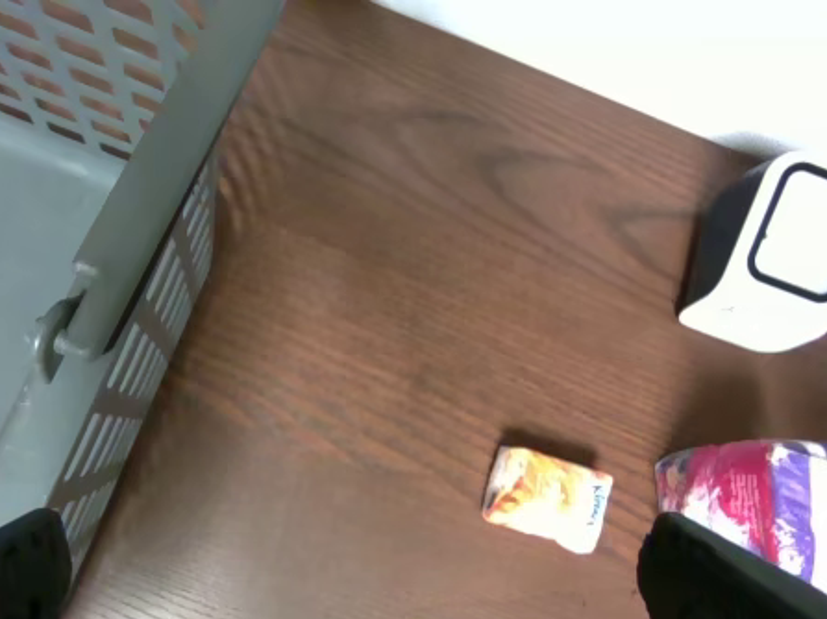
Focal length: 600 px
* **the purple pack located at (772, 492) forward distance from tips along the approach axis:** 204 millimetres
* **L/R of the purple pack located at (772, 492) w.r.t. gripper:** Right
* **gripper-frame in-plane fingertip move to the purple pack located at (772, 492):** Right by 250 millimetres, then down by 167 millimetres
